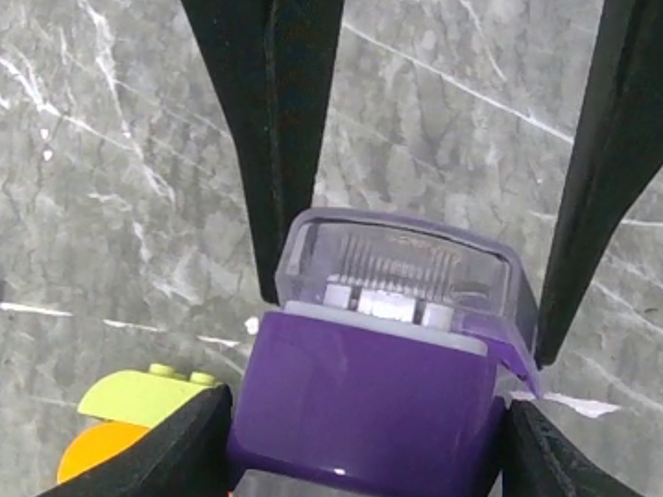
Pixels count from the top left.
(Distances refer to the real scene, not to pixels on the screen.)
How much is the distance from the point at (115, 217) to the point at (481, 442)? Roughly is fine.
0.27 m
How much farther from the camera is the point at (516, 180) than the point at (379, 266)? Roughly is fine.
0.21 m
how far is it the point at (150, 418) to the point at (516, 180)
Roughly is fine.
0.18 m
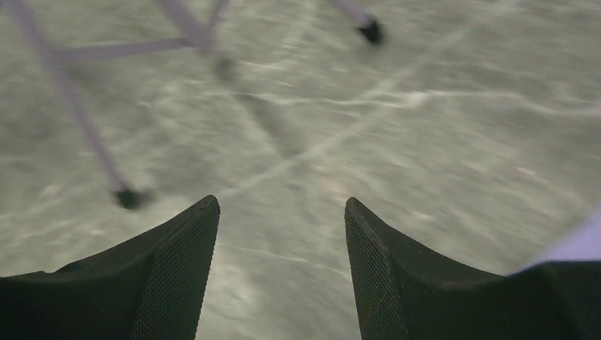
How much is the distance from the point at (47, 98) to the point at (120, 314)? Roughly is fine.
0.46 m
How much farther from the camera is the point at (54, 227) than the point at (536, 235)? Roughly is fine.
0.10 m
how far is it the point at (400, 124) to the point at (536, 235)
Roughly is fine.
0.13 m
